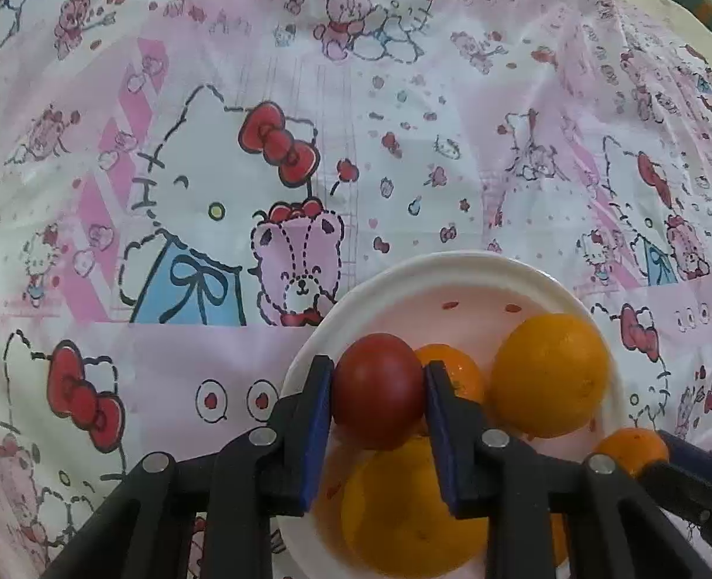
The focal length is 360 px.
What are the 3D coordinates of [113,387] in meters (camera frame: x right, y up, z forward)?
(-0.103, -0.042, 0.124)

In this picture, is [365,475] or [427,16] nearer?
[365,475]

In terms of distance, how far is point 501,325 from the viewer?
183 millimetres

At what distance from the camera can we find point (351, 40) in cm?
21.4

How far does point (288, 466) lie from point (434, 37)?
29.3cm

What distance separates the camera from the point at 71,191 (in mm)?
134

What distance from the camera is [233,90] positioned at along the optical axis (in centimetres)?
17.9

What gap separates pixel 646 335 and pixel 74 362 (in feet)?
1.093

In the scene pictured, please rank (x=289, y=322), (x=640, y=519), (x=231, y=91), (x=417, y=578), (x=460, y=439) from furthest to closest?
(x=231, y=91) > (x=289, y=322) > (x=417, y=578) > (x=460, y=439) > (x=640, y=519)

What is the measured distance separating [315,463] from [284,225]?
0.116m

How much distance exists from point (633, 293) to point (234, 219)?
26.0 centimetres

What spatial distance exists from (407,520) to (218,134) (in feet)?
0.649

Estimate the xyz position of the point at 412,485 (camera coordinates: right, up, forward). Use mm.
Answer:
(19, -69, 112)

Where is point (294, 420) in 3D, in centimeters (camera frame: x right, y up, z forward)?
(-1.6, -3.3, 8.5)

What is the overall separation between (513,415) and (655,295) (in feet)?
0.557

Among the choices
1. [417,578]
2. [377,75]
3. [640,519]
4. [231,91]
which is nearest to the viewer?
[640,519]

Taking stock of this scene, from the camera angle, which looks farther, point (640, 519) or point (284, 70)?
point (284, 70)

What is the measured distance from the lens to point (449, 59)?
8.76 inches

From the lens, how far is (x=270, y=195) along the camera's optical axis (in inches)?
6.68

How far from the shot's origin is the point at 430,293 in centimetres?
17.1

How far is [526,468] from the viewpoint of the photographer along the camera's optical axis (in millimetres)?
65

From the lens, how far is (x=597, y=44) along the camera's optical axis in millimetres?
259

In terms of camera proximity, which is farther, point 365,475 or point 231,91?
point 231,91
